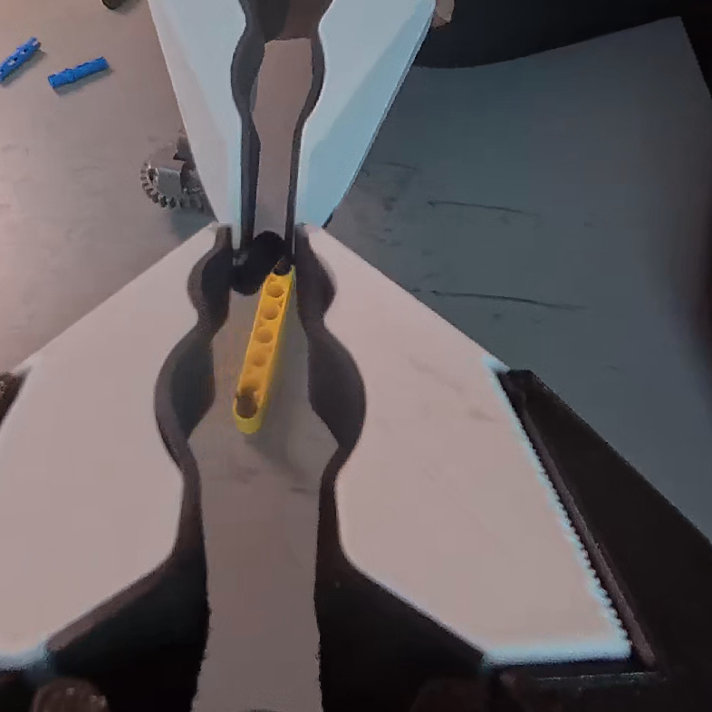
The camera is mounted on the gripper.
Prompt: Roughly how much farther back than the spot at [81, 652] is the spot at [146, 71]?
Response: Approx. 210mm

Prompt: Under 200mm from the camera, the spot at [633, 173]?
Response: No

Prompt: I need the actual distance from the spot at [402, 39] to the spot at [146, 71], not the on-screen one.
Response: Approx. 156mm

